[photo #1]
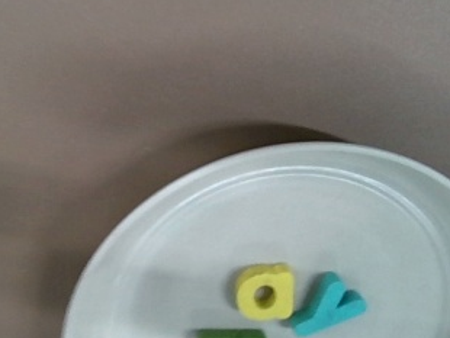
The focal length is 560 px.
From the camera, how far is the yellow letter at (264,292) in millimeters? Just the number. 258
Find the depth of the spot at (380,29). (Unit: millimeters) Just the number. 228
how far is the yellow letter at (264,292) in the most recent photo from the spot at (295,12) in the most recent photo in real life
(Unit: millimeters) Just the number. 123
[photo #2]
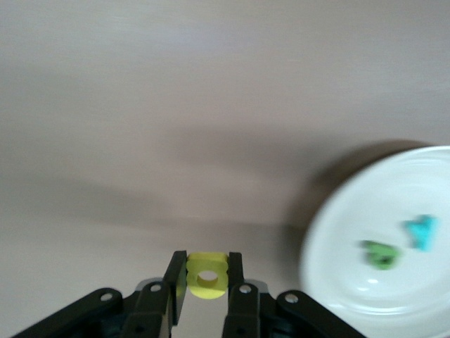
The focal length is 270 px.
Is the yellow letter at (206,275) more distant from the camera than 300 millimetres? No.
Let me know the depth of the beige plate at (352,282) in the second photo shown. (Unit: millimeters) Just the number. 260
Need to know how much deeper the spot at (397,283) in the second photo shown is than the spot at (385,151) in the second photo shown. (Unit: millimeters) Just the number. 37
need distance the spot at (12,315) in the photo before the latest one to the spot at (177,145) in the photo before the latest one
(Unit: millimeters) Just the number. 111
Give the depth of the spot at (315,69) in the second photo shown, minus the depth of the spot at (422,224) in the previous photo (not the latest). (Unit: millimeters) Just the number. -45
